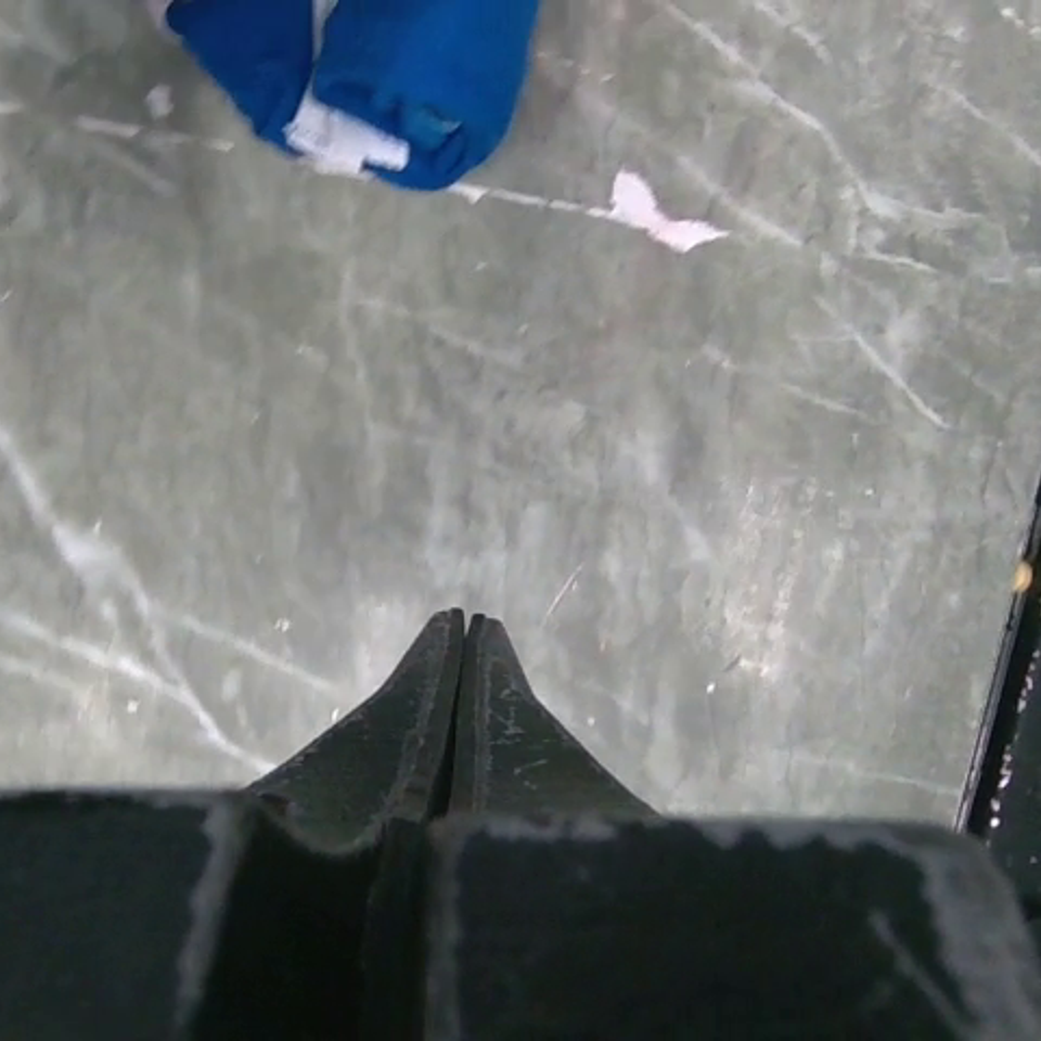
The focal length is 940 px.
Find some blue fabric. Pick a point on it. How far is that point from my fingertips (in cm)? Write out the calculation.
Where the fingertips would meet: at (471, 636), depth ≈ 14.9 cm
Blue fabric: at (426, 59), depth ≈ 20.3 cm
Forward = object depth − fingertip depth = 20.3 − 14.9 = 5.4 cm
Right of the fingertips ≈ -1.2 cm
Down from the fingertips ≈ -11.9 cm
Distance = √(forward² + right² + down²) = √(5.4² + (-1.2)² + (-11.9)²) = 13.1 cm
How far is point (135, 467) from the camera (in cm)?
25.6
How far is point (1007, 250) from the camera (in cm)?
25.3
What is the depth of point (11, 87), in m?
0.241
